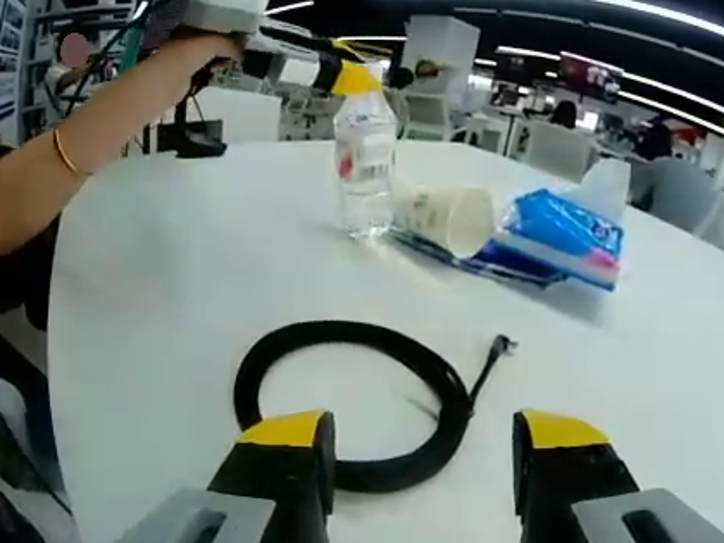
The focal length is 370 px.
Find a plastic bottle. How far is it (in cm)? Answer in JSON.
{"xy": [366, 126], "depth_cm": 31.2}
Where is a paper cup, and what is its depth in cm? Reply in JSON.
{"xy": [454, 219], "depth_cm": 35.2}
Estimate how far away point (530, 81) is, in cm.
349.2
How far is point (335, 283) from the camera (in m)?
0.30
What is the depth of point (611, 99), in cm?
293.2
